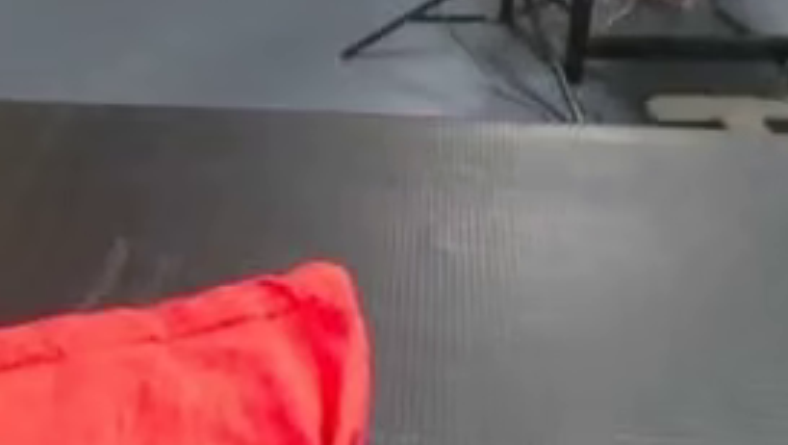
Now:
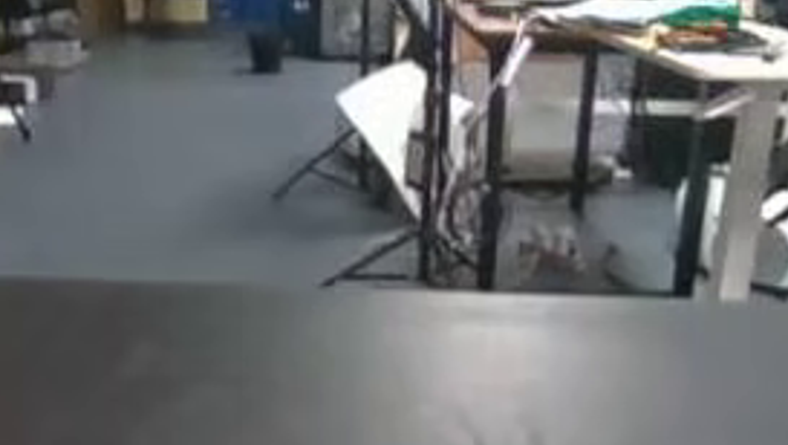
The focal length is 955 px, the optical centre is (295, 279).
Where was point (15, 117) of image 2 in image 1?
out of view
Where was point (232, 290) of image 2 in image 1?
[274, 125]
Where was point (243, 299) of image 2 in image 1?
[293, 143]
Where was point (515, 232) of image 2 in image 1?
out of view
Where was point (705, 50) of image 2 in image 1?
out of view
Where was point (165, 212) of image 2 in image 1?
out of view
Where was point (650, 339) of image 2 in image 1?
out of view
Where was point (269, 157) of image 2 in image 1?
out of view
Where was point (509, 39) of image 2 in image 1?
out of view
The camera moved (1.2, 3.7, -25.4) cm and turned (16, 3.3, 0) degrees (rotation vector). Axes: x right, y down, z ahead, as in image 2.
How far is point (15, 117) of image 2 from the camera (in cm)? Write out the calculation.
Match in image 1: out of view, so can't triangulate
Depth ≈ 445.8 cm
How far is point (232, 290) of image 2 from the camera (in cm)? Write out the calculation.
Match in image 1: (274, 125)
Lens distortion: small
Without the rotation = (274, 125) rotated by (-16, -3.3, 0) degrees = (219, 394)
Shift in y = 394 - 290 = 104 px
Pixels from centre = 394 - 279 = 115 px
Depth = (focal length · move down - pixels from centre · move ahead) / shift = (955 · 3.7 - 115 · (-25.4)) / 104 = (3533.5 - (-2921)) / 104 = 6454.5 / 104 = 62.1 cm
